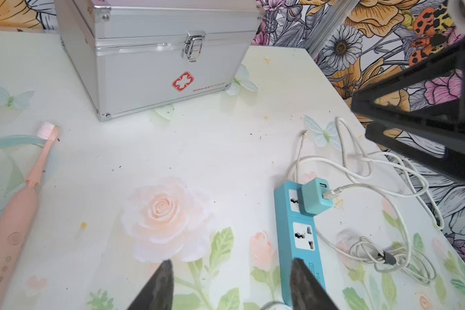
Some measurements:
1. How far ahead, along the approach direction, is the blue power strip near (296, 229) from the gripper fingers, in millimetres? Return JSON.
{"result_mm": 185}
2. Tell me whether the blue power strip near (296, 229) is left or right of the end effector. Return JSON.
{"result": "right"}
